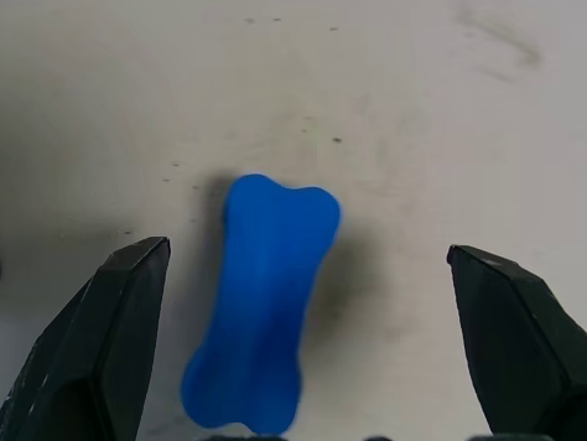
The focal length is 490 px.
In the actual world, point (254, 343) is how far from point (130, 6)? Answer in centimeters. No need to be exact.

11

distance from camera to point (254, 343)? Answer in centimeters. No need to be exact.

13

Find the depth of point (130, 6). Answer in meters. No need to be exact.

0.15

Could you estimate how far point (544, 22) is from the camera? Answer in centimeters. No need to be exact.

16

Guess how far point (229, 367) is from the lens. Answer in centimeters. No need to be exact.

13

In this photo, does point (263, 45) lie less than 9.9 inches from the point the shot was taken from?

yes

